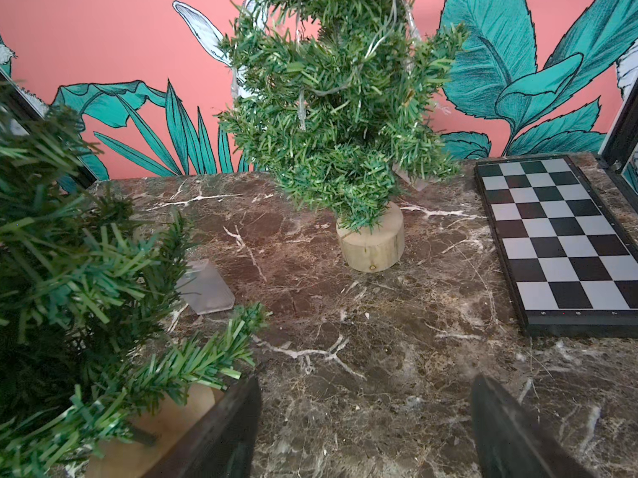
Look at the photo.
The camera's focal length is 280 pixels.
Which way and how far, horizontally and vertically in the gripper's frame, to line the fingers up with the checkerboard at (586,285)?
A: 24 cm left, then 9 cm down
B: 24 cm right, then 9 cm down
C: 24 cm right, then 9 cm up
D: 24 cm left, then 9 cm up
B
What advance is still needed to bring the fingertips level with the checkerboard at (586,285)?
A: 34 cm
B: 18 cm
B
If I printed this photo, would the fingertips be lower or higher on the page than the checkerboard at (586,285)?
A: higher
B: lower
B
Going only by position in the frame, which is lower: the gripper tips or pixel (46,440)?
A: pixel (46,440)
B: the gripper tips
A
